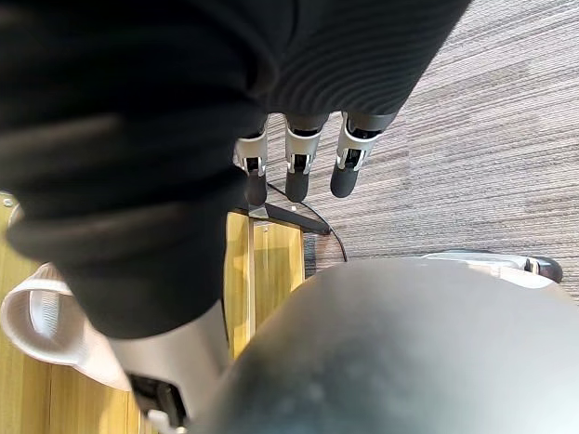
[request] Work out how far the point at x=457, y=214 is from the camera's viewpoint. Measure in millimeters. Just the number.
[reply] 502
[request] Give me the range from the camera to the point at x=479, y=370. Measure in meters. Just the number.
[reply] 0.075
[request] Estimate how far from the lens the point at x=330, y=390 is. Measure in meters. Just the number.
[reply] 0.068
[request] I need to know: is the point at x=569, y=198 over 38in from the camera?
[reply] Nope
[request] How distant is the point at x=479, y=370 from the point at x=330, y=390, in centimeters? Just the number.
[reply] 4.2
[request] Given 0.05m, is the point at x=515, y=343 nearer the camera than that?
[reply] Nope
